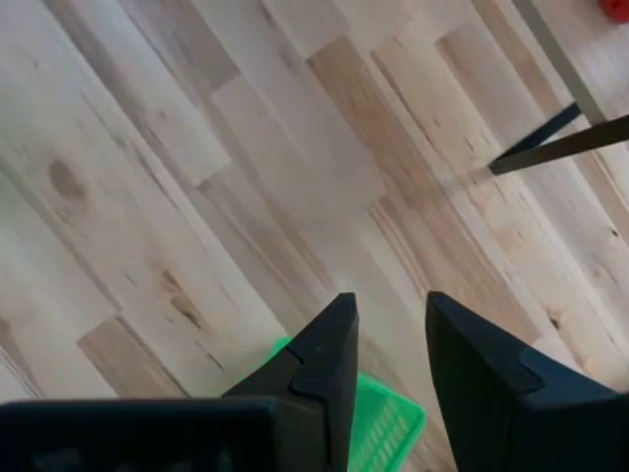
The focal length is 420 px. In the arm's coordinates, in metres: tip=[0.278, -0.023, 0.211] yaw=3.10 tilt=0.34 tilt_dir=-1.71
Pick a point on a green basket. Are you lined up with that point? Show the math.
Green basket: at (389, 418)
Spot straight below the gripper: (357, 254)
Offset right in the image ≈ 0.025 m
Offset up in the image ≈ -0.126 m
Image right, in the arm's axes = (cos(yaw), sin(yaw)) = (cos(3.10), sin(3.10)) = (-0.999, 0.042)
Image up, in the arm's axes = (-sin(yaw), cos(yaw)) = (-0.042, -0.999)
Move = offset right * image right + offset up * image up = 0.025 * (-0.999, 0.042) + (-0.126) * (-0.042, -0.999) = (-0.020, 0.127) m
Target = tip + move = (0.278, -0.023) + (-0.020, 0.127) = (0.258, 0.104) m
Length of the move = sqrt((-0.020)^2 + 0.127^2) = 0.129 m
Lined up (within 0.02 m)? 0.129 >= 0.02, so no
